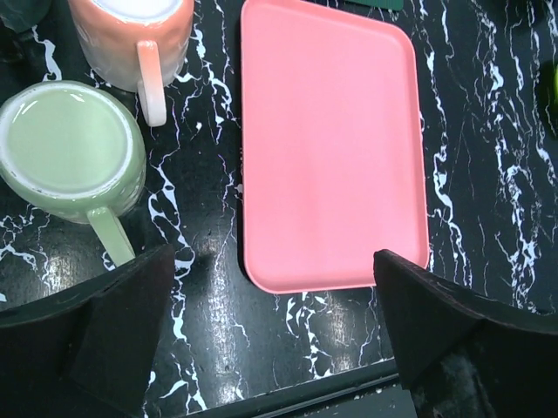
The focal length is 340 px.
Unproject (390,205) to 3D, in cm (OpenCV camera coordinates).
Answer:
(12.6, -0.8, 38.9)

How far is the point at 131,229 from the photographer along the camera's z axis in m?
0.29

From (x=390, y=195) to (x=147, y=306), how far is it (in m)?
0.33

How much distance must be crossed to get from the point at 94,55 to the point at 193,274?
19.4 cm

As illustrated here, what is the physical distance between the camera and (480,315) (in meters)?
0.08

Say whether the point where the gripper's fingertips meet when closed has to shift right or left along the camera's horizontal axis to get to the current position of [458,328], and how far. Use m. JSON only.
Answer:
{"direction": "right", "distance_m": 0.044}

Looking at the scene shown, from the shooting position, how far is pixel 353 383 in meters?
0.35

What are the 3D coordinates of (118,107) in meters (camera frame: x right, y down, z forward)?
(-0.102, -0.066, 0.213)

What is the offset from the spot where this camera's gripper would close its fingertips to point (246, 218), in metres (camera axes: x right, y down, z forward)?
(-0.029, -0.014, 0.165)

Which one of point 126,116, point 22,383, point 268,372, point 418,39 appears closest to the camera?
point 22,383

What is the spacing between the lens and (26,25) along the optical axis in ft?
0.90

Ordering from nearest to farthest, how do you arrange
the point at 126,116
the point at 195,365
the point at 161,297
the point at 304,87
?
the point at 161,297
the point at 126,116
the point at 195,365
the point at 304,87

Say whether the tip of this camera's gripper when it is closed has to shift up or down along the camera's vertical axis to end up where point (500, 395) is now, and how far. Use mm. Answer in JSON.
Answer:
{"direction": "down", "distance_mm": 17}

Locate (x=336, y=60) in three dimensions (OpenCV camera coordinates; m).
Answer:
(0.064, -0.172, 0.383)

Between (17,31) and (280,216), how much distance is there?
0.27m

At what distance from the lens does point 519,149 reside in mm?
491

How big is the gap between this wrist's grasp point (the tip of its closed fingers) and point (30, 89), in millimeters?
176

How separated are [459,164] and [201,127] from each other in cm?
33.1

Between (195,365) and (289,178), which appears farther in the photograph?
(289,178)

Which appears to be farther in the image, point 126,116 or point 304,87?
point 304,87

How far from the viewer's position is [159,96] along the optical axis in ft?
0.85

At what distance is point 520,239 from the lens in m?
0.47

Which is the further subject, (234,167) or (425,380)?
(234,167)

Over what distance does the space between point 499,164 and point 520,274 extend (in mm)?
156

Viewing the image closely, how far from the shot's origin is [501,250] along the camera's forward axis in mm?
455

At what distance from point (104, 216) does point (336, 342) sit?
253mm

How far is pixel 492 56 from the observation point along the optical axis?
490mm
